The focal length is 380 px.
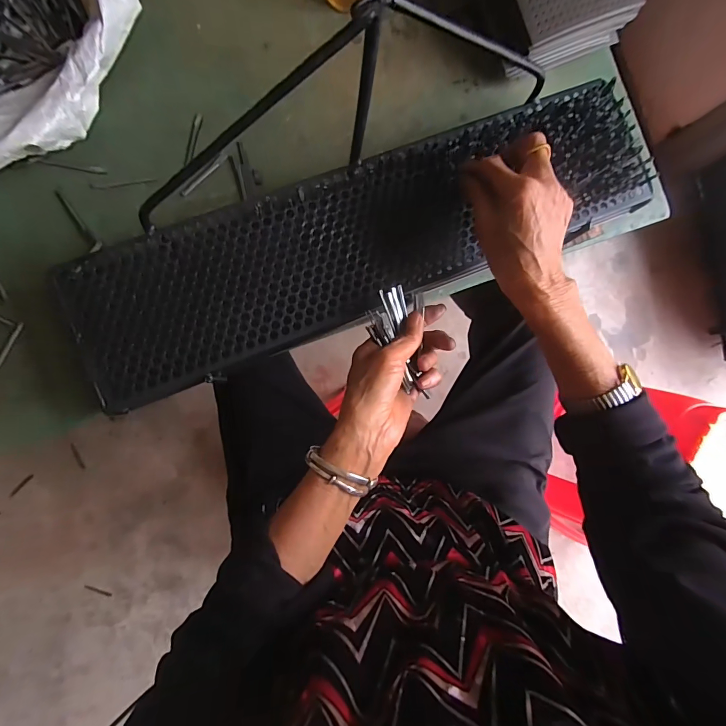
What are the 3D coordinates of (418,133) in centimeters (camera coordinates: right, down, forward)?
(6.7, -27.4, 44.8)

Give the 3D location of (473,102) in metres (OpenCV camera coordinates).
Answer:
(0.137, -0.322, 0.466)

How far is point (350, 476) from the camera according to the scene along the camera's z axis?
291mm

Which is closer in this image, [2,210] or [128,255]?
[128,255]

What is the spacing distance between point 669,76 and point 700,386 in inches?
38.89

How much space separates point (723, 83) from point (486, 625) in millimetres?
1401

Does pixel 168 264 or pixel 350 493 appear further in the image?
pixel 168 264

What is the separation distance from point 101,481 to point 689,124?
6.041 ft

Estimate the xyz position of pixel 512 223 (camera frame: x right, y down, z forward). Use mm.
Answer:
(120, -111, 300)

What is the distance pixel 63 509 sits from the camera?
92.2 centimetres

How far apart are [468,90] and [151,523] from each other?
1118 millimetres

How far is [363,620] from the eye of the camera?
0.26 meters

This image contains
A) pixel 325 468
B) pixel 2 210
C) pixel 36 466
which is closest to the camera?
pixel 325 468

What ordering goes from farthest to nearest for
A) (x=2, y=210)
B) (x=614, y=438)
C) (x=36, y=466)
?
(x=36, y=466) → (x=2, y=210) → (x=614, y=438)

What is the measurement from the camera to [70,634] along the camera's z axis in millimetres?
933

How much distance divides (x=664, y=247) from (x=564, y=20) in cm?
116.5

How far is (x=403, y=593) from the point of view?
29.1 centimetres

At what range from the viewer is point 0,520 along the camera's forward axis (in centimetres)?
89.9

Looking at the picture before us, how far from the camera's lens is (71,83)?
1.163ft

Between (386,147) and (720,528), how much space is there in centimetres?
48.0

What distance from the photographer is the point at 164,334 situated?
34.8cm

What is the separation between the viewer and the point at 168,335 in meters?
0.35

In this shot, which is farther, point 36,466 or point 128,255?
point 36,466
